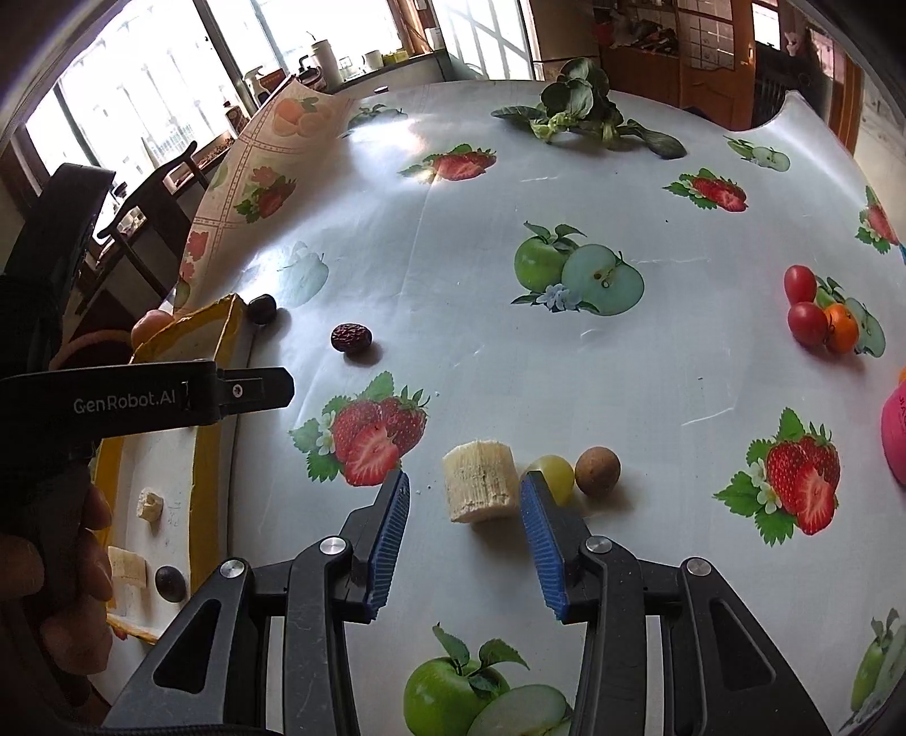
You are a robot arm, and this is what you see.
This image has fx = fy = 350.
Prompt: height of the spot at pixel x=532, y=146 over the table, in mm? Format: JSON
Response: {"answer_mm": 38}

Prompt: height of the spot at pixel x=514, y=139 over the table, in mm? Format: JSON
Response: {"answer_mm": 43}

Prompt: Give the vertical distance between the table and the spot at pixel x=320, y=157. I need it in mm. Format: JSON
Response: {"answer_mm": 72}

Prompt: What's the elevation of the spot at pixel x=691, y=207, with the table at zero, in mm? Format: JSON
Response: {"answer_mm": 15}

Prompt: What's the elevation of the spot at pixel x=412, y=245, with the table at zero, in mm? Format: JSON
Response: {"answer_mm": 17}

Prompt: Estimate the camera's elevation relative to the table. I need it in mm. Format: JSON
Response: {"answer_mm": 166}

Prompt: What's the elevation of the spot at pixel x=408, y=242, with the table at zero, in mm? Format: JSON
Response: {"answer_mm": 18}

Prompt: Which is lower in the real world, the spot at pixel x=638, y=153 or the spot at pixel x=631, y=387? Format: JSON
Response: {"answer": "spot at pixel x=631, y=387"}

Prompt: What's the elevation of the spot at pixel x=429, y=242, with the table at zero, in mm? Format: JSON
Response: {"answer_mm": 17}

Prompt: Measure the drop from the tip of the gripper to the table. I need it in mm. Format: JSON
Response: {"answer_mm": 40}

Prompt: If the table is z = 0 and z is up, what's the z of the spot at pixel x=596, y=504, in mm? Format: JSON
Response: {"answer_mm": 0}

